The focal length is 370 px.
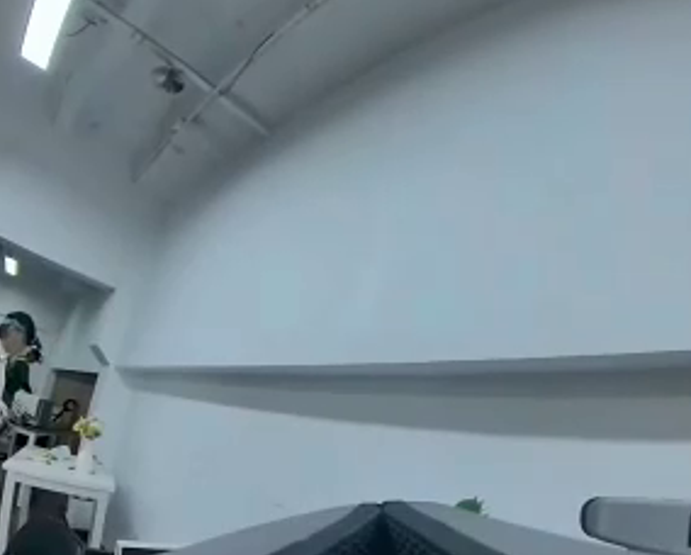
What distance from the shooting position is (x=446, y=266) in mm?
957

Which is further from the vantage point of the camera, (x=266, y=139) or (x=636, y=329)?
(x=266, y=139)

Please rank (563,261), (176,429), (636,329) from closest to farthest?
1. (636,329)
2. (563,261)
3. (176,429)

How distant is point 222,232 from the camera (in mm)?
2167

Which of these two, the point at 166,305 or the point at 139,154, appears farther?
the point at 139,154

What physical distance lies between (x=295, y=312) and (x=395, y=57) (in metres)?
1.405

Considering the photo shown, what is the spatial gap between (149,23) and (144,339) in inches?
80.93

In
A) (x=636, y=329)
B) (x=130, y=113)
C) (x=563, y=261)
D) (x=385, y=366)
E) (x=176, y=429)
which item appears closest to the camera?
(x=636, y=329)

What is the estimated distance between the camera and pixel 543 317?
0.714m

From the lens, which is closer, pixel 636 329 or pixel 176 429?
pixel 636 329

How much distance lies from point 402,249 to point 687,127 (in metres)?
0.830

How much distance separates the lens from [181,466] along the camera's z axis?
5.632 ft

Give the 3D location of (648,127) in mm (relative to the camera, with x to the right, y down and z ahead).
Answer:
(742, -403, 733)

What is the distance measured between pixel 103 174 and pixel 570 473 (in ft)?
12.661

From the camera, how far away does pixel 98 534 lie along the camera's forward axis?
1477mm

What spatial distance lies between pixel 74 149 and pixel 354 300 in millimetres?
3224

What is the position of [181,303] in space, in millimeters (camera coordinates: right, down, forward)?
(-1002, 140, 2164)

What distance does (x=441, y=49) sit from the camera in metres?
1.515

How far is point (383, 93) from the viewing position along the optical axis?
5.423 feet

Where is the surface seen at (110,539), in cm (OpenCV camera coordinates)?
(-176.0, 182.4, 204.1)

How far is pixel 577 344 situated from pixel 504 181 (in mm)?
512

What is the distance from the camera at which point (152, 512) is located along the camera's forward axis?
175.9cm

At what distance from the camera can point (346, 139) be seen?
65.26 inches
